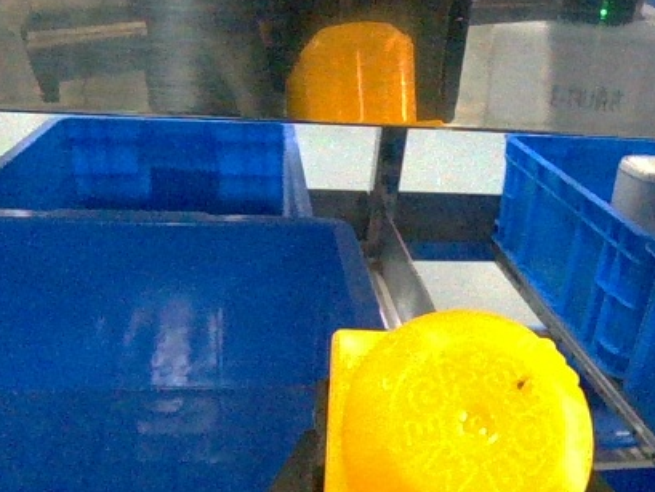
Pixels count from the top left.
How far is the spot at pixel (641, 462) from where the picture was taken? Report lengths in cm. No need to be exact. 61cm
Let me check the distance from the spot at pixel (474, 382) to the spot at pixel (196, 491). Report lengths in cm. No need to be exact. 47cm
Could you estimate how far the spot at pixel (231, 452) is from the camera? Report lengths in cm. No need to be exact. 53cm
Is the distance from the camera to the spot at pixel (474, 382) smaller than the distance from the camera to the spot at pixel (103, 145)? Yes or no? Yes
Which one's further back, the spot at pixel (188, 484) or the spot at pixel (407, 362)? The spot at pixel (188, 484)
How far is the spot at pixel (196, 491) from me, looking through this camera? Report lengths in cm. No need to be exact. 49cm
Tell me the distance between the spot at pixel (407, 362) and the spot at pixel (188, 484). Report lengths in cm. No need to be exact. 47cm
